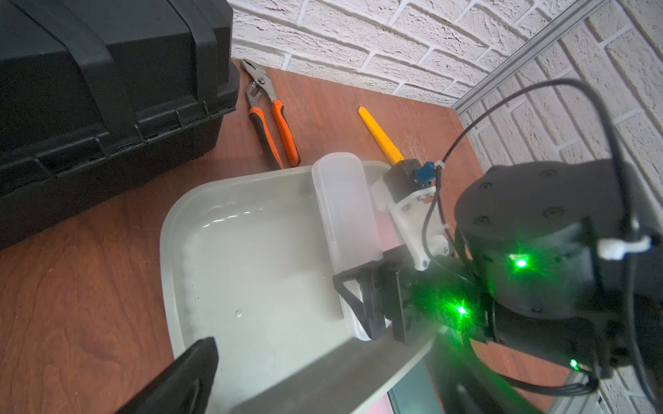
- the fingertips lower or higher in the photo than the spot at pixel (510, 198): lower
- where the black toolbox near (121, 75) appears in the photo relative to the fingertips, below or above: above
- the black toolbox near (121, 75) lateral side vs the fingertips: left
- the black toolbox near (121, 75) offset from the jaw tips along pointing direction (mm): 108
